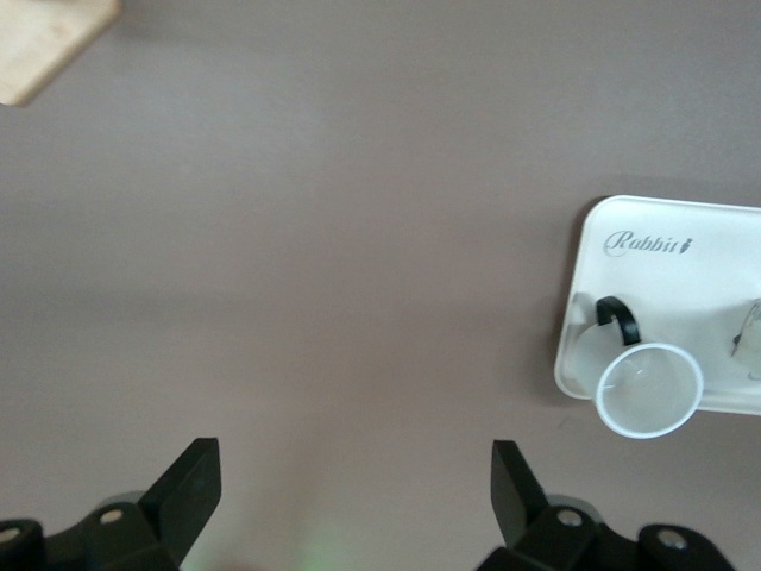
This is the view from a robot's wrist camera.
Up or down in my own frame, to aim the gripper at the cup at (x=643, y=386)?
Down
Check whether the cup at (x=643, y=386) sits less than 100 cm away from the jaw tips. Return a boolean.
True
